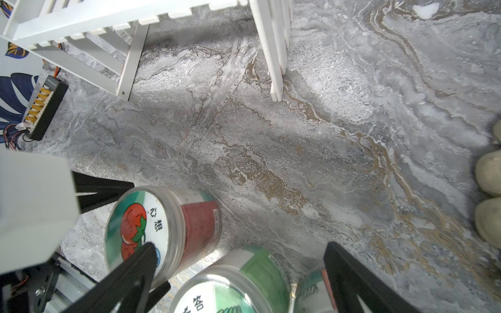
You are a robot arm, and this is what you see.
Is the separation between the tomato seed container at pixel (169, 216) and the tool tip below 20cm?
Answer: yes
What depth would a depth sensor at the camera report for the lid at pixel (138, 224)? Answer in centimeters.
Answer: 15.6
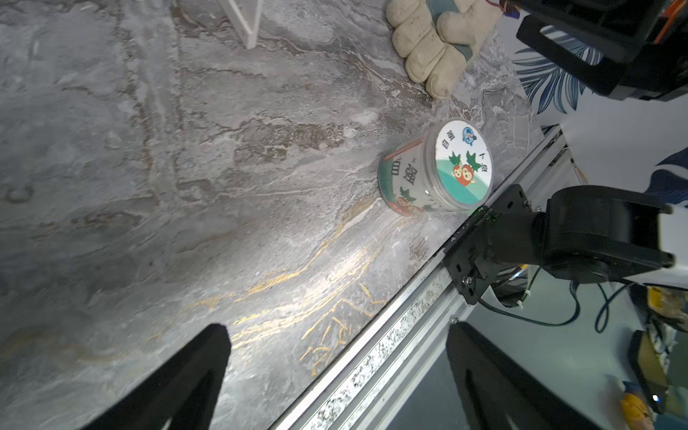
Is the separation between the glove and the tool tip below 21cm?
Answer: no
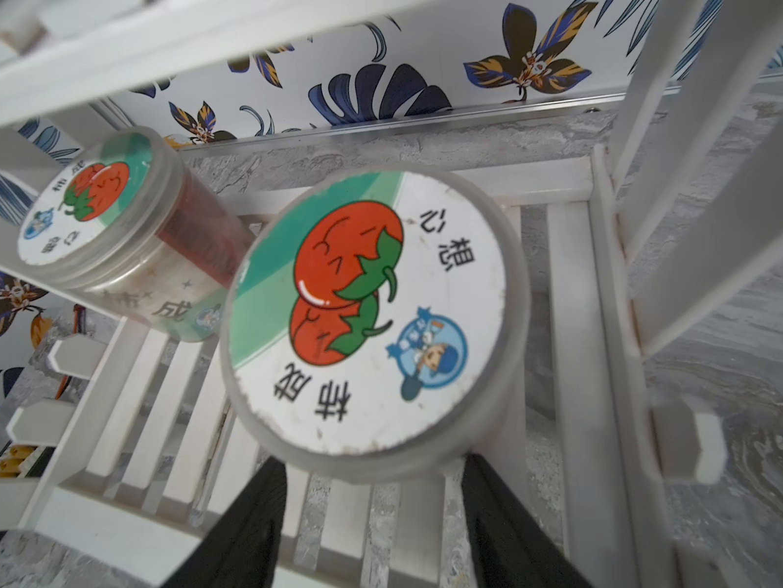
Is the separation between the lid at pixel (113, 186) and the tool tip below 8.2cm?
Answer: no
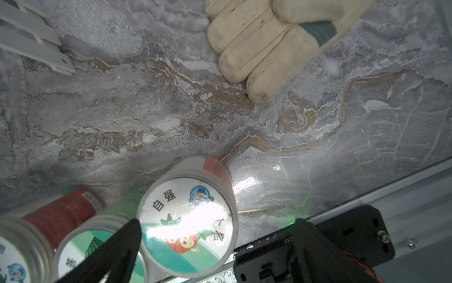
Is the separation between the lid at pixel (184, 211) and the tool tip below 5.8cm?
Answer: yes
